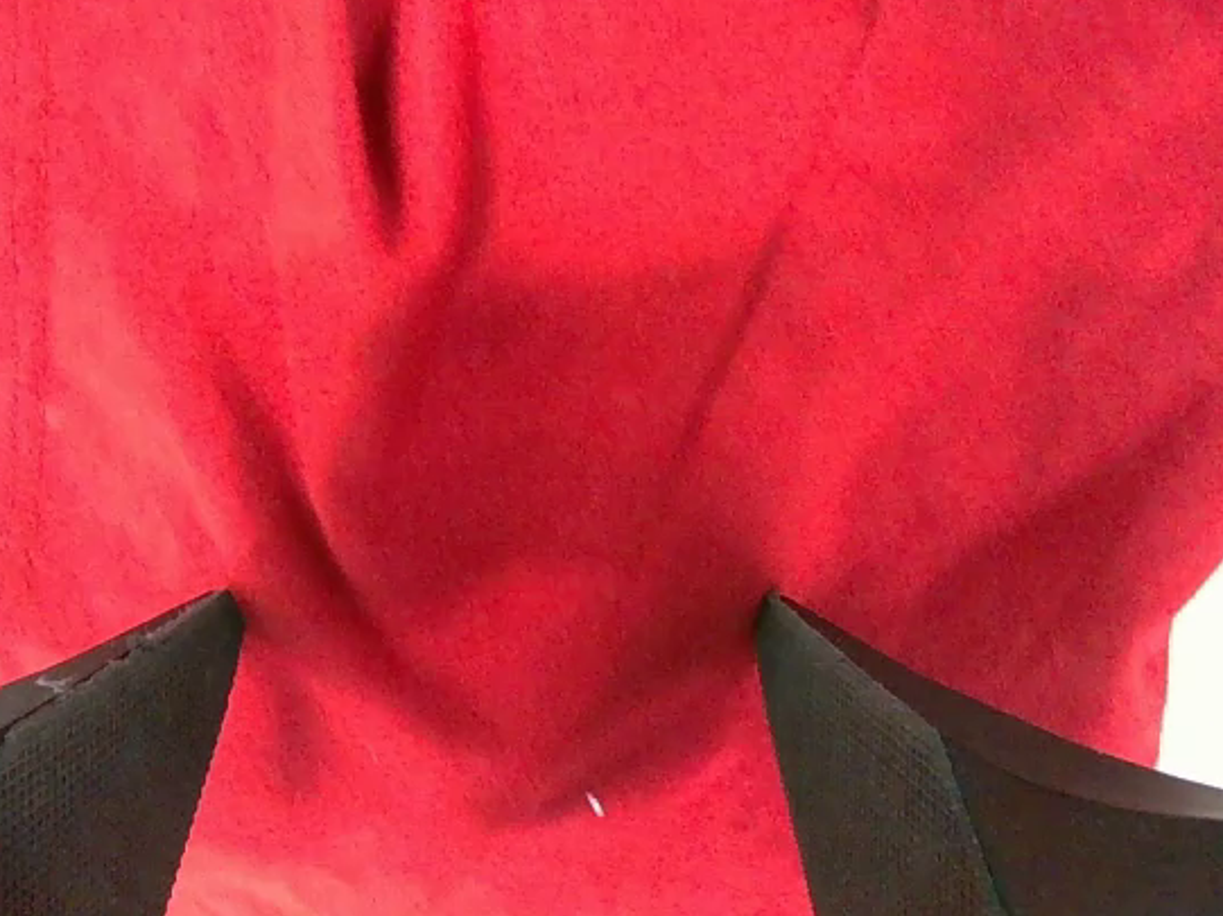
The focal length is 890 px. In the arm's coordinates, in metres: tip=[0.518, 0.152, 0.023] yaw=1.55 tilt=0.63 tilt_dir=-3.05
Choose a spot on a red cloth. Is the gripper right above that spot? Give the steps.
Red cloth: at (500, 317)
Where the gripper would land: (494, 616)
Offset right in the picture: about 0.003 m
Offset up in the picture: about 0.049 m
Picture right, in the arm's axes = (cos(yaw), sin(yaw)) = (cos(1.55), sin(1.55)) = (0.021, 1.000)
Picture up, in the arm's axes = (-sin(yaw), cos(yaw)) = (-1.000, 0.021)
Move = offset right * picture right + offset up * picture up = 0.003 * (0.021, 1.000) + 0.049 * (-1.000, 0.021) = (-0.049, 0.004) m
Target = tip + move = (0.518, 0.152) + (-0.049, 0.004) = (0.469, 0.156) m
Distance to move = sqrt((-0.049)^2 + 0.004^2) = 0.049 m
Lined up (within 0.02 m)? 0.049 >= 0.02, so no
